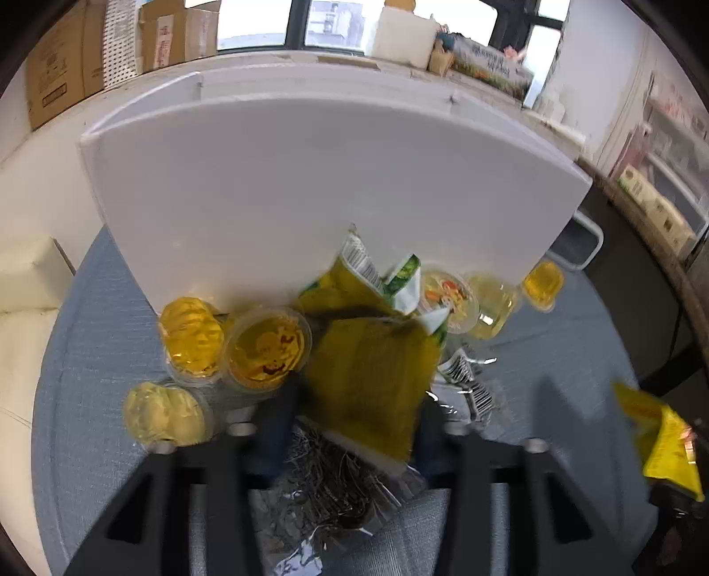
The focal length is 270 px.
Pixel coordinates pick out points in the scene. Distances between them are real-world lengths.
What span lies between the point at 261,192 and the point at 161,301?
9.0cm

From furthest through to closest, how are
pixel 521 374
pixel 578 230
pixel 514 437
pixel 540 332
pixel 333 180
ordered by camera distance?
pixel 578 230
pixel 540 332
pixel 521 374
pixel 514 437
pixel 333 180

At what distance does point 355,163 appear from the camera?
0.092 meters

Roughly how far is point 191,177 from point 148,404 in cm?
9.3

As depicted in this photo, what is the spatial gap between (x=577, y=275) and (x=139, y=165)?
412 mm

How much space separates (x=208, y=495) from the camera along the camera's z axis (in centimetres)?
4.9

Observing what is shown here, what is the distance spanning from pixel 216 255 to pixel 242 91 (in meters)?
0.207

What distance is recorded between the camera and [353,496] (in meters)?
0.103

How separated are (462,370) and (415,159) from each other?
0.113m

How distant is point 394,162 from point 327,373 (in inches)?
3.40

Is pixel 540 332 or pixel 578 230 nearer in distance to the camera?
pixel 540 332

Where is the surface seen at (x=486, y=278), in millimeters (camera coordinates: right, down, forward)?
(90, -18, 162)

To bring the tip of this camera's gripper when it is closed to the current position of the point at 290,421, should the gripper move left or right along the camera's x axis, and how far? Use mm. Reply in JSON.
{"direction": "left", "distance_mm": 20}

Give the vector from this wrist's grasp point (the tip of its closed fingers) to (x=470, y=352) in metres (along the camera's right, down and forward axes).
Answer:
(0.079, -0.005, 0.034)

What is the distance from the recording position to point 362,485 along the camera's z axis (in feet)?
0.350

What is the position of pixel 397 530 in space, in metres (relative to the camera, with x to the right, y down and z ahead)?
(0.023, 0.107, 0.097)

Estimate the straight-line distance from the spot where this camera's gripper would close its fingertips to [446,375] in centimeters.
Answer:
5.4

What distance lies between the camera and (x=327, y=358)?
0.106 metres

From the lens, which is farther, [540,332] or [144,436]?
[540,332]

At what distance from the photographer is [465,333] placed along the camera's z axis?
171 mm

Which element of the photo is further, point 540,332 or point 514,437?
point 540,332

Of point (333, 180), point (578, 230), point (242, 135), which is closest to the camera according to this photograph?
point (242, 135)

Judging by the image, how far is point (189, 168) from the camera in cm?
7.5

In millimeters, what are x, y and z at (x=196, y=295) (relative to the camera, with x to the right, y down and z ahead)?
(-83, -6, 131)

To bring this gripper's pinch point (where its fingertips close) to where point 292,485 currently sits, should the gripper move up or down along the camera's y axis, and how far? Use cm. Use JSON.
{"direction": "down", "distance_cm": 4.7}

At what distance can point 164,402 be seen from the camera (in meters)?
0.094

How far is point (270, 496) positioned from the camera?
99 millimetres
